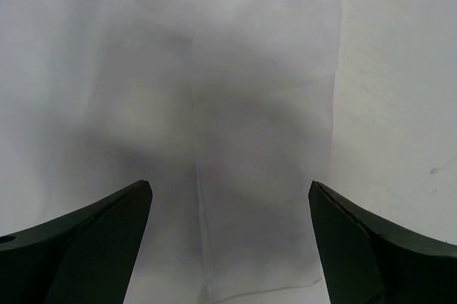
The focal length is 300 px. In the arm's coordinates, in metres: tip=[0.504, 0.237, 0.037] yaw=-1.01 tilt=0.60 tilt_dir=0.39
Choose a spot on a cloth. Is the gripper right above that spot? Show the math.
Cloth: pixel (185, 80)
Where the gripper would land: (226, 173)
Gap right in the picture ≈ -0.021 m
Gap up in the picture ≈ 0.051 m
Picture right, in the arm's axes = (cos(yaw), sin(yaw)) = (cos(-1.01), sin(-1.01)) = (0.532, -0.847)
Picture up, in the arm's axes = (-sin(yaw), cos(yaw)) = (0.847, 0.532)
Move = gap right · picture right + gap up · picture up = -0.021 · (0.532, -0.847) + 0.051 · (0.847, 0.532) = (0.032, 0.045) m
New position = tip + move = (0.504, 0.237) + (0.032, 0.045) = (0.536, 0.282) m
Distance to move = √(0.032² + 0.045²) = 0.055 m
Lined up (within 0.02 m)? 0.055 ≥ 0.02, so no
